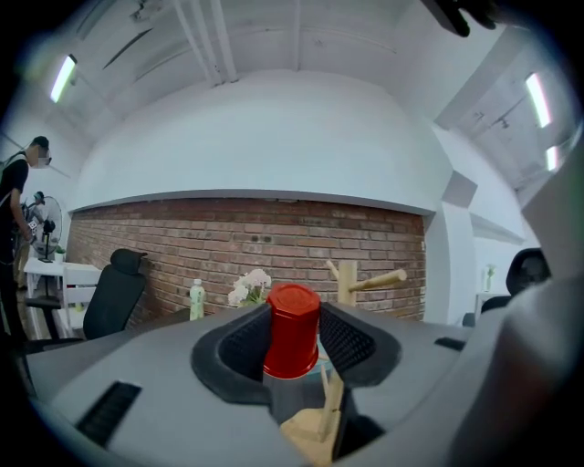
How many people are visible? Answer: One person is visible, standing at the left.
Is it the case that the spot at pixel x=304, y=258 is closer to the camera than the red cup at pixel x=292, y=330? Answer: nope
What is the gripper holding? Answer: The gripper has a red cup between its black fingers.
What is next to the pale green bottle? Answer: Some pale flowers are next to the bottle.
